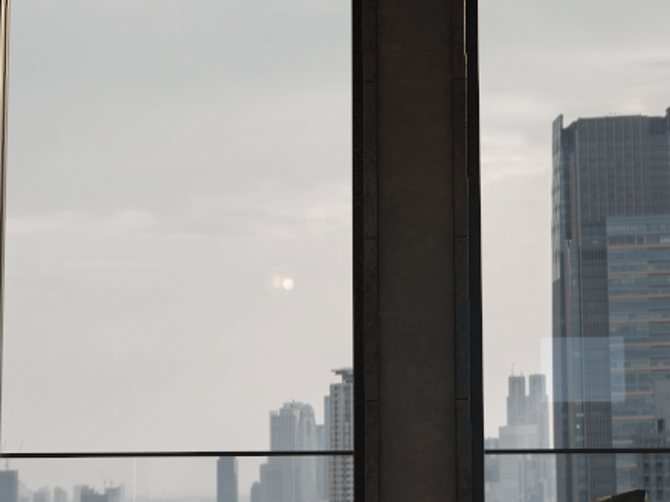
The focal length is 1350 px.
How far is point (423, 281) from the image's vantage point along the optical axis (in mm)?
4992

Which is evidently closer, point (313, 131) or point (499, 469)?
point (499, 469)

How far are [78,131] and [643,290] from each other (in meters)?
2.32

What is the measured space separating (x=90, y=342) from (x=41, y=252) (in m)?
0.42

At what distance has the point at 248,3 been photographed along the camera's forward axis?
5.56 metres

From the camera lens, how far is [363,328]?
5.20 meters

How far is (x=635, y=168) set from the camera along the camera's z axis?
5.30 metres

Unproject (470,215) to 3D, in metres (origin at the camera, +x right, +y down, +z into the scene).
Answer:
(0.53, -0.13, 5.27)

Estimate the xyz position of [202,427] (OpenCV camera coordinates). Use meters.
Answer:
(-0.52, 0.69, 5.21)

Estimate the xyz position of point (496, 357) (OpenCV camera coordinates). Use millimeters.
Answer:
(624, 413, 5180)

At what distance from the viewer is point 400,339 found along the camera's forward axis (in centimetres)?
495

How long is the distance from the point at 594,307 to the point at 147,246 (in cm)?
177

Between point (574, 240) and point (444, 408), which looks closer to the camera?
point (444, 408)

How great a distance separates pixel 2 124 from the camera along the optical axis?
5.53 meters

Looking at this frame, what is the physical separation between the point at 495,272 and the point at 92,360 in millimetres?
1614

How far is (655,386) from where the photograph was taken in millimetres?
5111

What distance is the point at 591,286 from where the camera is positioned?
5210 mm

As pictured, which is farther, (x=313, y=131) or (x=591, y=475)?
(x=313, y=131)

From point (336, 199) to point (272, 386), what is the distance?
2.56ft

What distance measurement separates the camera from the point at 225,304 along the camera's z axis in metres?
5.31

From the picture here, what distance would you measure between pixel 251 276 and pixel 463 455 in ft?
3.72
